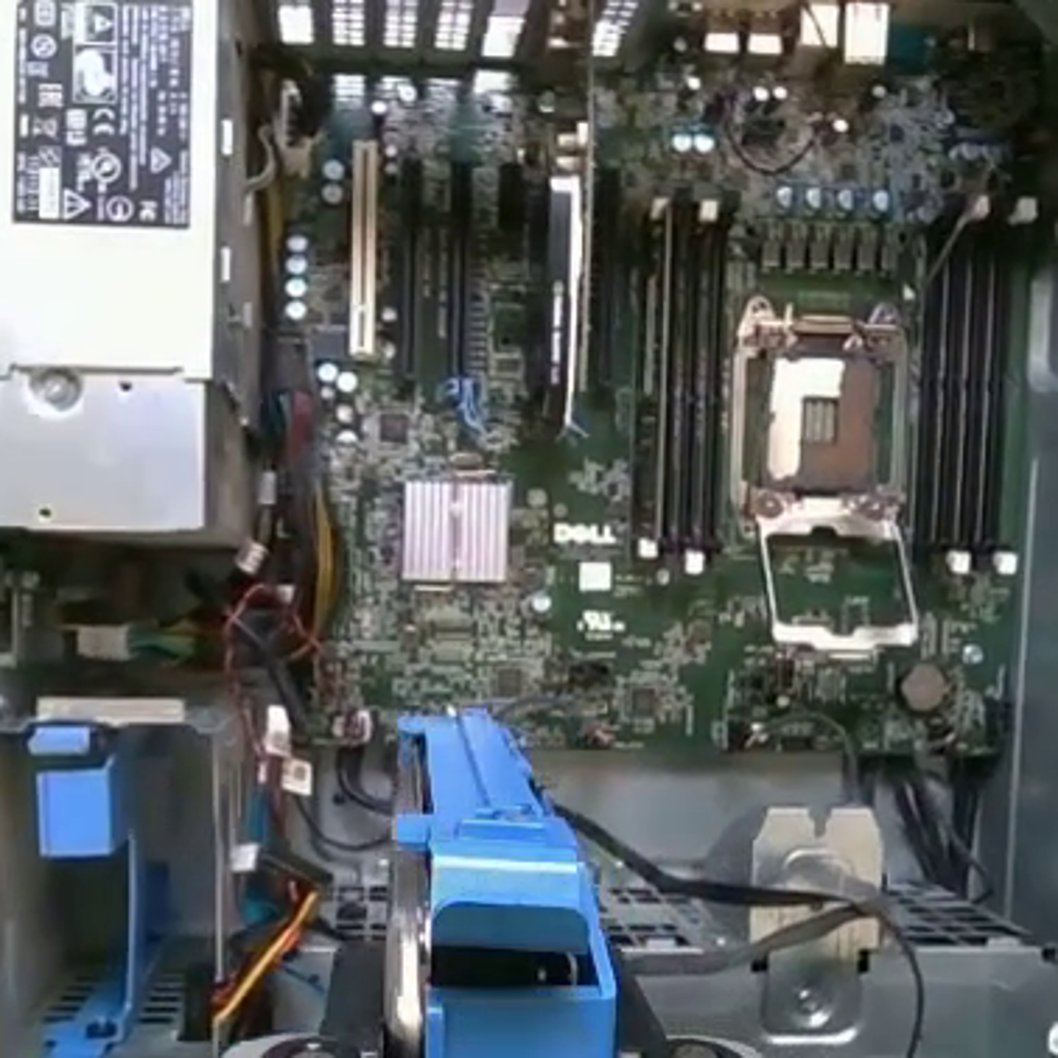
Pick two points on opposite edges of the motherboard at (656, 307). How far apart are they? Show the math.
Actual size ≈ 28.8 cm
Opposite edges: (656, 65), (656, 748)
Apparent size = 748 - 65 = 683 px
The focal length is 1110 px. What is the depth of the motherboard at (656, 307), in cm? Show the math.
Depth = focal length × actual size / apparent size = 1110 × 28.8 / 683 = 46.8 cm
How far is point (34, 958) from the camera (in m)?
0.389
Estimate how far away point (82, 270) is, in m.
0.315
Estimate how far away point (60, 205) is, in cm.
31.3
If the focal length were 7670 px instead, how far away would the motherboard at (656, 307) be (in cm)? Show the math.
Depth = focal length × actual size / apparent size = 7670 × 28.8 / 683 = 323.4 cm
